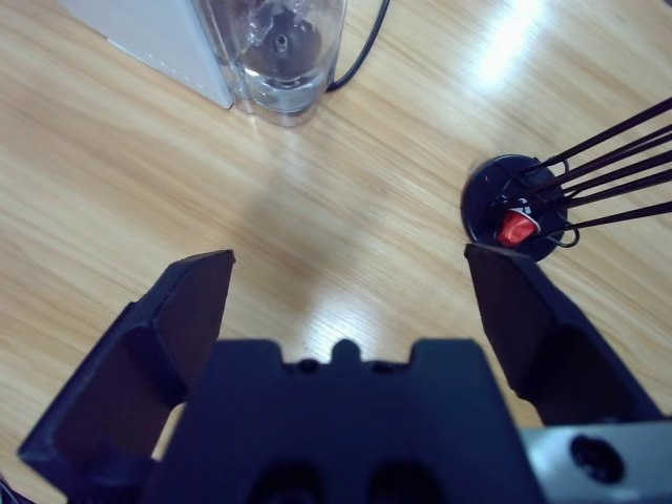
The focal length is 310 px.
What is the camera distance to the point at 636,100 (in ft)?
1.127

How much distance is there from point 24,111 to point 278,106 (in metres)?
0.227

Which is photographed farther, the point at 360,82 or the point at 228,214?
the point at 360,82

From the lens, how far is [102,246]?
0.267 metres

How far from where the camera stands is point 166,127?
0.277 m

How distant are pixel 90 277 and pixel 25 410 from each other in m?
0.125

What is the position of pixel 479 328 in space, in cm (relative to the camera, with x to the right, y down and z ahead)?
(13.3, 6.0, 30.8)

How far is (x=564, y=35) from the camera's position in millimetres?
334

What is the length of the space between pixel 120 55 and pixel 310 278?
10.40 inches

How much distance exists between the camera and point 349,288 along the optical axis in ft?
0.961

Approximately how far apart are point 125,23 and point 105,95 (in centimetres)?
7.3

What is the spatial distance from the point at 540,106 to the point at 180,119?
35.9cm

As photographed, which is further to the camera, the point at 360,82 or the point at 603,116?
the point at 603,116

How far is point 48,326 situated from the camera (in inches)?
10.17

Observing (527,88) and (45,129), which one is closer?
(45,129)

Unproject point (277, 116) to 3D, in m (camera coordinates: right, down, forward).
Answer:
(-0.058, -0.131, 0.271)

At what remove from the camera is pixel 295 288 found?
0.287 metres

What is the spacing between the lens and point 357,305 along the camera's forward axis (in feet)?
0.963

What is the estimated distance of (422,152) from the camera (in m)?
0.307

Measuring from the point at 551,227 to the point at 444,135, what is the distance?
0.456 ft

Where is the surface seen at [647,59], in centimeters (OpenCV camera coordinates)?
(35.9, -24.6, 34.9)
